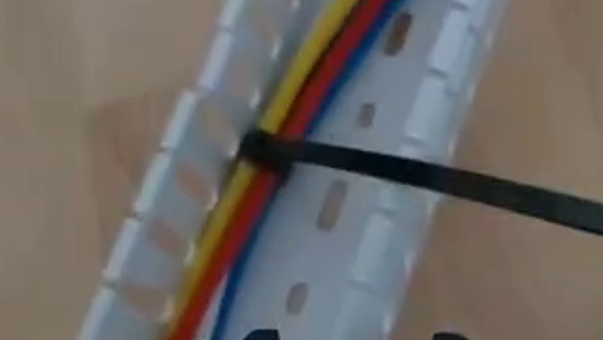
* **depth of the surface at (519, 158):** 7.0in.
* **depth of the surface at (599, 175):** 6.8in.
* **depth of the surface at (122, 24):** 8.8in.
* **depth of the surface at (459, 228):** 6.9in.
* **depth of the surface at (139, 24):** 8.7in.
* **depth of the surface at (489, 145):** 7.2in.
